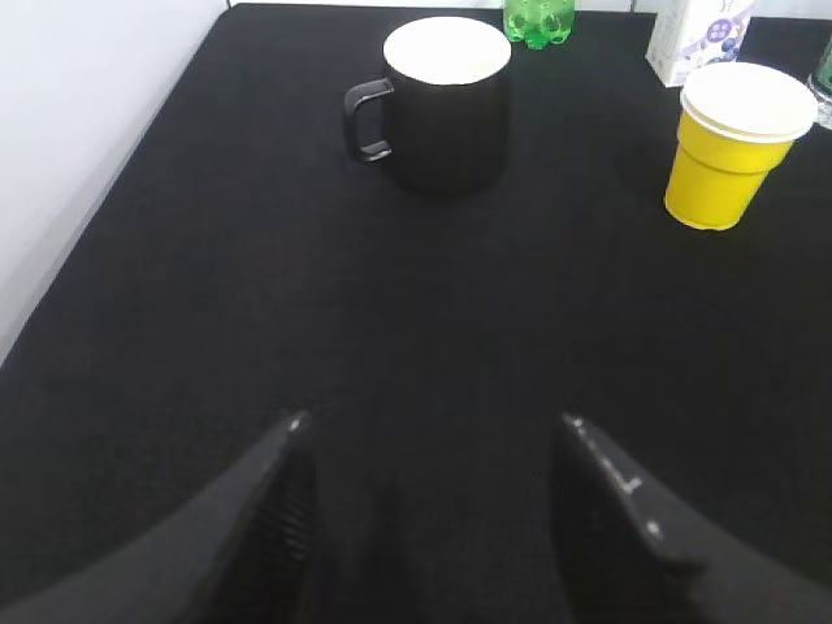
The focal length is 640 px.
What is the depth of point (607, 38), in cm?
57.9
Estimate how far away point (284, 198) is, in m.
0.438
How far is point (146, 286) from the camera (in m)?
0.386
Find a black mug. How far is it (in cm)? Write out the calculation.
Location: (436, 98)
Endpoints: (343, 103), (507, 109)
Apparent size = √((507 - 343)² + (109 - 103)²) = 164 px
Real size ≈ 10.5 cm
Distance from the camera = focal length × real size / apparent size = 640 × 10.5 / 164 = 41.0 cm
